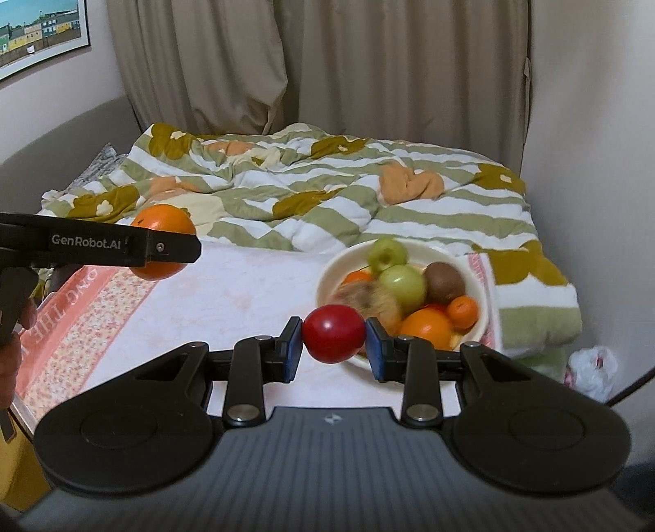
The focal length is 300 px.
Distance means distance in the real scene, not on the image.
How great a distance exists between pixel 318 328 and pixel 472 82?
4.699ft

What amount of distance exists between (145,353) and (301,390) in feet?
0.671

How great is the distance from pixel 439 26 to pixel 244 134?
1.083m

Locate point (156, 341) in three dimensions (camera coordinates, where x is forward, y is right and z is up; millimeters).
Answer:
(331, -222, -114)

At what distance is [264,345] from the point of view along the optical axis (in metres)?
0.101

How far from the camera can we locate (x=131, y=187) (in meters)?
0.992

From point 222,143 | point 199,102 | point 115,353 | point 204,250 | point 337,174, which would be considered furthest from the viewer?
point 199,102

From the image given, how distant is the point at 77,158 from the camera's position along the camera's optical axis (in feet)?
3.570

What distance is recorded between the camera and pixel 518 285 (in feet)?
1.565

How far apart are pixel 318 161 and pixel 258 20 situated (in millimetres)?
733

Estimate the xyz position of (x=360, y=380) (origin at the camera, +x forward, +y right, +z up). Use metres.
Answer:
(0.288, 0.030, -0.130)

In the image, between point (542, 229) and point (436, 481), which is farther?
point (542, 229)

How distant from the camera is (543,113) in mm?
873

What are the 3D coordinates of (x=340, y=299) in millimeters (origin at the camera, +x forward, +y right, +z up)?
(285, 9, -44)

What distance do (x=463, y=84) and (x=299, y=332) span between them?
1.432 meters

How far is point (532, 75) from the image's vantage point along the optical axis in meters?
0.899

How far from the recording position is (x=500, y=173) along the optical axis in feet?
3.245

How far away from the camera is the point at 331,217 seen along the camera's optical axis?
76.4cm

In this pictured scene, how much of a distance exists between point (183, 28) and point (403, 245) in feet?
5.098

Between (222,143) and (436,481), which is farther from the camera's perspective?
(222,143)

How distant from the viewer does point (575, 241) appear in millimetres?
712

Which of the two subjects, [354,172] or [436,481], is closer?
[436,481]

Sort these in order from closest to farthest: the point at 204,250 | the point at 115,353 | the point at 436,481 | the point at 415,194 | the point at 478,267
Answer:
1. the point at 436,481
2. the point at 115,353
3. the point at 478,267
4. the point at 204,250
5. the point at 415,194
